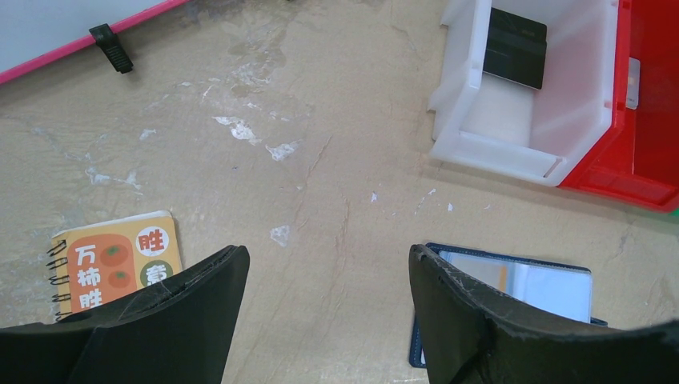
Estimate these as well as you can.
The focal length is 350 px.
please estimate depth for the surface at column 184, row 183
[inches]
That's 10.7 inches.
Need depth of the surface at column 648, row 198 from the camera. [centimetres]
It's 30.2 centimetres away.
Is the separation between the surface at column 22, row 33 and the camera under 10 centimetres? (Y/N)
N
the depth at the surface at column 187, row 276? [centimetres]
Somewhere near 10.2 centimetres.
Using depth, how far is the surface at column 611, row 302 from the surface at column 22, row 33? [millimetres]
Roughly 530 millimetres.
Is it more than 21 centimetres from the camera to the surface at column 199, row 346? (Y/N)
N
